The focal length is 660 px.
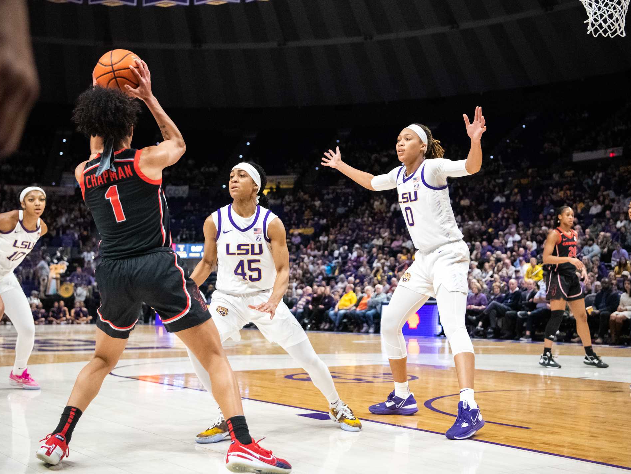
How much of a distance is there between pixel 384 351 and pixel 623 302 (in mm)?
4825

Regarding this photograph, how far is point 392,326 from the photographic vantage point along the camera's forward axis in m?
5.09

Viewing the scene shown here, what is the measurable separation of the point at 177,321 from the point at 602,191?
61.6 ft

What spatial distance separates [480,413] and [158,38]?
23.4 meters

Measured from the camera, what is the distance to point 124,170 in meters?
3.60

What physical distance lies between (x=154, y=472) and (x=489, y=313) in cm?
1222

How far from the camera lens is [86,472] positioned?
11.2 ft

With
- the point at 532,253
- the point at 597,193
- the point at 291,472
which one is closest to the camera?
the point at 291,472

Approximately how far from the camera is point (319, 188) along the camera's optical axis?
2913cm

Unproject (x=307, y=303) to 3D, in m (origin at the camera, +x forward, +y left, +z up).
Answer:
(18.42, 0.22, -1.85)

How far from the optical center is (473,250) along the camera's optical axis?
18972 millimetres

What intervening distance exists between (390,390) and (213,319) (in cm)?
285

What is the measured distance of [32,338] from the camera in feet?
21.2

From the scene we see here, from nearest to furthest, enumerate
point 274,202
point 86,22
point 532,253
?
point 532,253, point 86,22, point 274,202

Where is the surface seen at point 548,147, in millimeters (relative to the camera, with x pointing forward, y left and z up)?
(24692, -8739, 3363)

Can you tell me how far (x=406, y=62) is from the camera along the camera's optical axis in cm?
2437

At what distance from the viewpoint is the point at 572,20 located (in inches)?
827

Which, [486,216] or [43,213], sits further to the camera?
[43,213]

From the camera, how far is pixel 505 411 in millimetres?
5370

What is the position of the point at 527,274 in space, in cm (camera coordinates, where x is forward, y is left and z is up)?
(1495, -481, -84)

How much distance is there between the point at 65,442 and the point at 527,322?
11.7 metres

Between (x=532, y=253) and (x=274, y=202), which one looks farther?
(x=274, y=202)

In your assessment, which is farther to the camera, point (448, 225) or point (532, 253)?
point (532, 253)
